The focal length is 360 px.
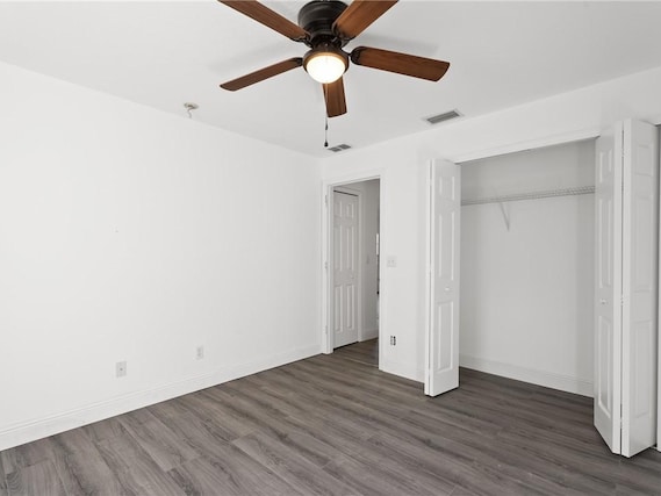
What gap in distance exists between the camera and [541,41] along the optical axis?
2.19 m

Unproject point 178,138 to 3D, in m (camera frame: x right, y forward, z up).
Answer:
(-1.43, 3.33, 1.02)

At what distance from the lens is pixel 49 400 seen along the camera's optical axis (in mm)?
2588

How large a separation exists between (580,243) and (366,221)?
2.75 meters

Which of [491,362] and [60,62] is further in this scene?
[491,362]

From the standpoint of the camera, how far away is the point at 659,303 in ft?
8.08

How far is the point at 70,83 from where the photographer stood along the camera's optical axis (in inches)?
106

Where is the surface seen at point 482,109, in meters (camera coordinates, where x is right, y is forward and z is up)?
(1.35, 3.23, 1.23)

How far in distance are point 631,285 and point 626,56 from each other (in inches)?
58.6

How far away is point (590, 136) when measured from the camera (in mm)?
2809

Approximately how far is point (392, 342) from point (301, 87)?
9.13ft

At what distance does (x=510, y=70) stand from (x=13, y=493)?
4.08 m

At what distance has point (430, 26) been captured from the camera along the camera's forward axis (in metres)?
2.03

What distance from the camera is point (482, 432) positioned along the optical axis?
2695 millimetres

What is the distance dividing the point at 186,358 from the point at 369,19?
3147mm

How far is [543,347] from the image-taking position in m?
3.70

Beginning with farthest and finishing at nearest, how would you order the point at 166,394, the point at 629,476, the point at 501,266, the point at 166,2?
the point at 501,266, the point at 166,394, the point at 629,476, the point at 166,2

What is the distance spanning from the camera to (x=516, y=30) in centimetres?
209

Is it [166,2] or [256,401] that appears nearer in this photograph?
[166,2]

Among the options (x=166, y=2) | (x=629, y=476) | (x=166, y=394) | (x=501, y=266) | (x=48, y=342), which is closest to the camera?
(x=166, y=2)

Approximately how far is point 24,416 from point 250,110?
290 cm

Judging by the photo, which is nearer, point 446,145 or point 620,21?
point 620,21

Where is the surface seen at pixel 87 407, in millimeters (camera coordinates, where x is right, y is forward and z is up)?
(-1900, 2761, -1244)
